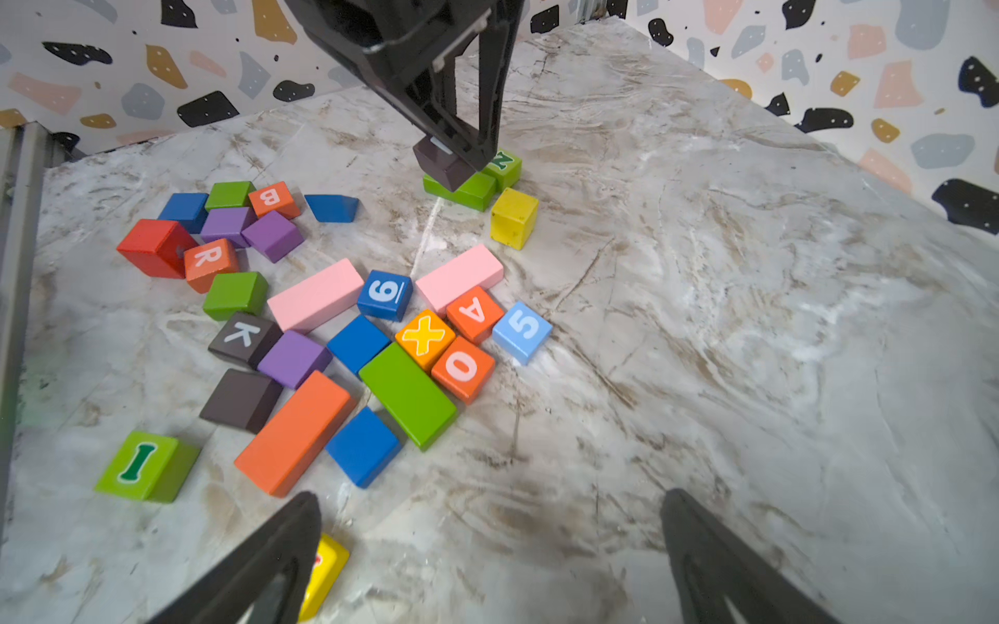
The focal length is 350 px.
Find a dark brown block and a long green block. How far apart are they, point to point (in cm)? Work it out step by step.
Dark brown block: pixel (244, 397), depth: about 20.4 cm
Long green block: pixel (400, 384), depth: about 21.1 cm
Difference across the image: about 8.9 cm
Depth difference = 21.1 - 20.4 = 0.7 cm
Distance = sqrt(difference across the image^2 + depth difference^2) = sqrt(8.9^2 + 0.7^2) = 8.9 cm
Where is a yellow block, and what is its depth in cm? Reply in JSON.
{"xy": [331, 555], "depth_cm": 16.4}
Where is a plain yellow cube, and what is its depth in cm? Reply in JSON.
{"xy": [515, 209], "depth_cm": 27.0}
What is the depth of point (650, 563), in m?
0.182
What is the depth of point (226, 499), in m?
0.191
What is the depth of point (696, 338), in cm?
25.2
